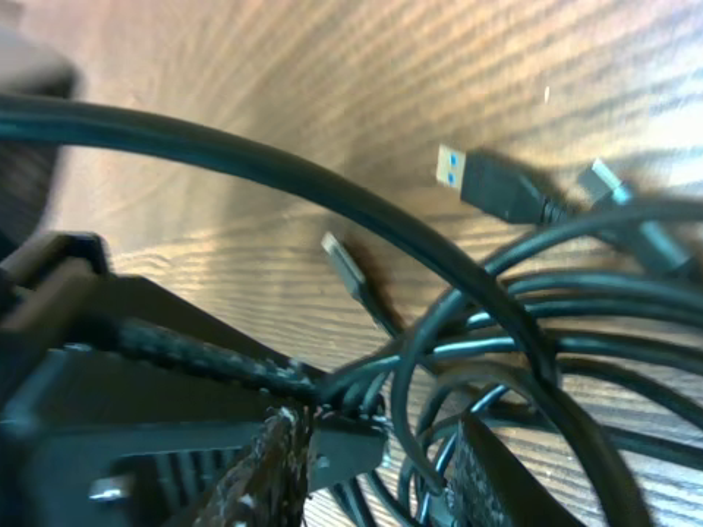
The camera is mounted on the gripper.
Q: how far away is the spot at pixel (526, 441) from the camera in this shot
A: 14.0 centimeters
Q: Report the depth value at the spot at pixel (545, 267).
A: 13.0 centimeters
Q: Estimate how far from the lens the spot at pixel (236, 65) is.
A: 25.6 centimeters
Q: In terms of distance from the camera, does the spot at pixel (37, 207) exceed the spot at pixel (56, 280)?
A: No
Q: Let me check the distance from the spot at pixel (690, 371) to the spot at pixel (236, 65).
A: 24.4 centimeters
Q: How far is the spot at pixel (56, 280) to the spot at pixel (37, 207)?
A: 3.5 centimeters
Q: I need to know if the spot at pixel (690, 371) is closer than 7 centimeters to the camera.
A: No
